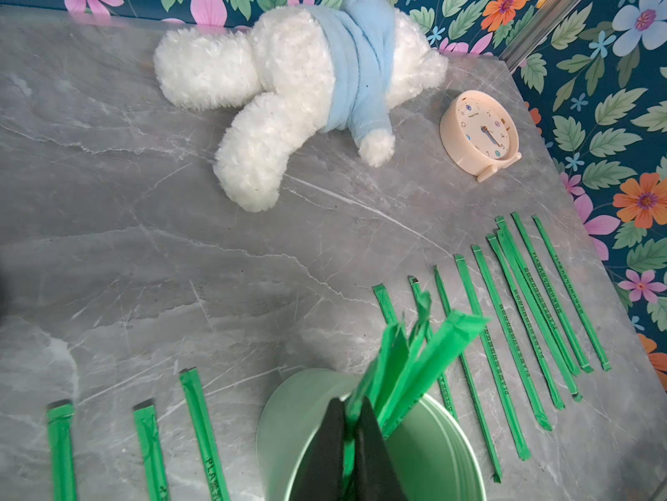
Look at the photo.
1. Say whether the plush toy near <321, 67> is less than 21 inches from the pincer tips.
Yes.
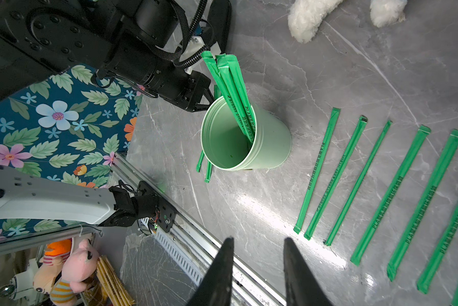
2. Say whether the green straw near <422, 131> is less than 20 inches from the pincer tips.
Yes.
